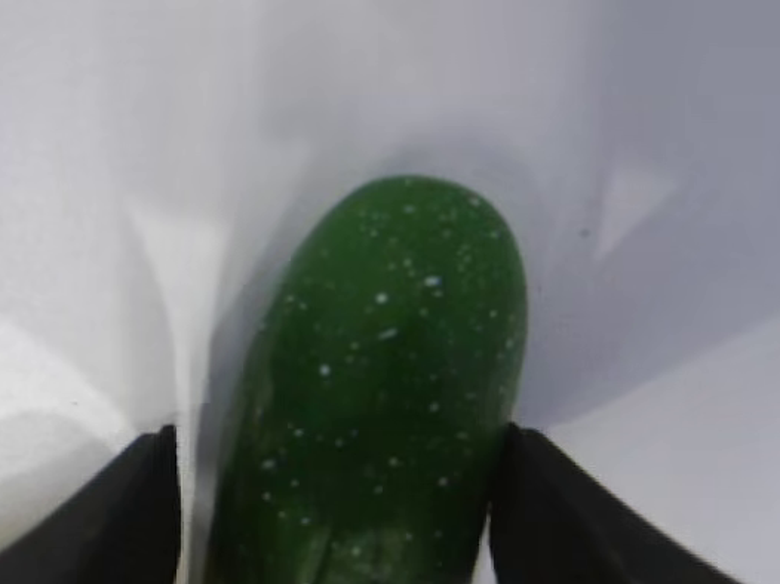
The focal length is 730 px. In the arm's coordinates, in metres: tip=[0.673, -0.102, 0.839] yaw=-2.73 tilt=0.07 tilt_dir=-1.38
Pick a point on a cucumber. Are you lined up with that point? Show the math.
Cucumber: pixel (368, 461)
Where the gripper would land: (334, 481)
Offset right in the picture ≈ 0.004 m
Offset up in the picture ≈ 0.016 m
Picture right, in the arm's axes = (cos(yaw), sin(yaw)) = (cos(-2.73), sin(-2.73)) = (-0.916, -0.400)
Picture up, in the arm's axes = (-sin(yaw), cos(yaw)) = (0.400, -0.916)
Move = offset right × picture right + offset up × picture up = 0.004 × (-0.916, -0.400) + 0.016 × (0.400, -0.916) = (0.003, -0.016) m
New position = tip + move = (0.673, -0.102) + (0.003, -0.016) = (0.676, -0.118) m
Distance to move = √(0.003² + (-0.016)²) = 0.016 m
Lined up (within 0.02 m)? 0.016 < 0.02, so yes
